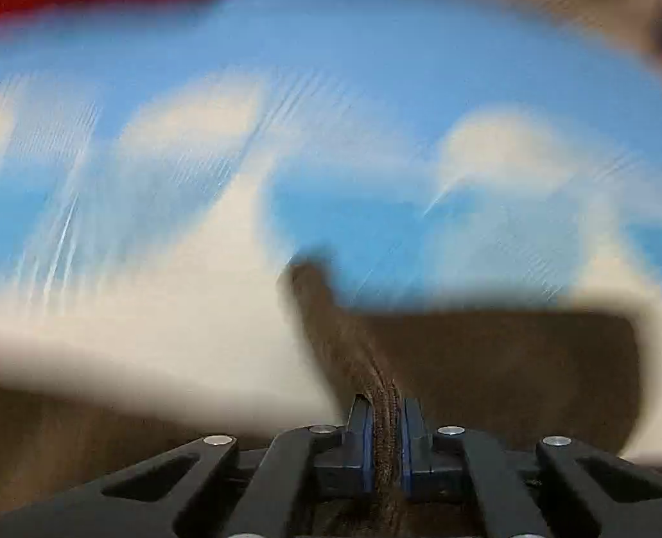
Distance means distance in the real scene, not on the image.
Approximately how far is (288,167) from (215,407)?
0.217m

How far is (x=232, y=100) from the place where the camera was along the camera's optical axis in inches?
18.50

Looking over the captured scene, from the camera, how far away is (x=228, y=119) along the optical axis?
0.442m

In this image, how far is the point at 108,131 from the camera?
42.0cm

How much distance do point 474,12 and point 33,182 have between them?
83.0 centimetres

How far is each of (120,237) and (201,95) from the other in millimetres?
219

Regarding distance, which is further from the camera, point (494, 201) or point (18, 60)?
point (18, 60)

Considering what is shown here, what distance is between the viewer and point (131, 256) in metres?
0.310

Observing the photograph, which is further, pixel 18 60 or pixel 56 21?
pixel 56 21

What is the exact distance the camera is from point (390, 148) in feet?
1.394

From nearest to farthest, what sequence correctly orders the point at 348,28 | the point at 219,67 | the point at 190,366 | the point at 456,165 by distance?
the point at 190,366 → the point at 456,165 → the point at 219,67 → the point at 348,28

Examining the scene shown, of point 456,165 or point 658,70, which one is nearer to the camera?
point 456,165

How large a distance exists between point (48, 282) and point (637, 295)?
42.5 cm

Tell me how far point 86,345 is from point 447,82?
48.7 centimetres

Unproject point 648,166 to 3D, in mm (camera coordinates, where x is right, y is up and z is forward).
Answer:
(358, 124, 464)

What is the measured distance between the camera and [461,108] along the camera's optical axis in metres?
0.502

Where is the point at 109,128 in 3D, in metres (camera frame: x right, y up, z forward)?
(-0.215, 0.136, 0.423)

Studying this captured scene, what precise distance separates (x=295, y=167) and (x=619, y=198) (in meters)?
0.306

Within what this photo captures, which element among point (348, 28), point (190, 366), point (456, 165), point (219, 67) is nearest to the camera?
point (190, 366)

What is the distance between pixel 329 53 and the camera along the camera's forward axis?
1.902 ft

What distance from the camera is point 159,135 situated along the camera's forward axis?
41.7 cm

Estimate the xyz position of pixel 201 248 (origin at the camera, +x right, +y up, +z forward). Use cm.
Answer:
(-8.7, 1.5, 32.0)

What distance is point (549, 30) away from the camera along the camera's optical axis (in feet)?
2.732
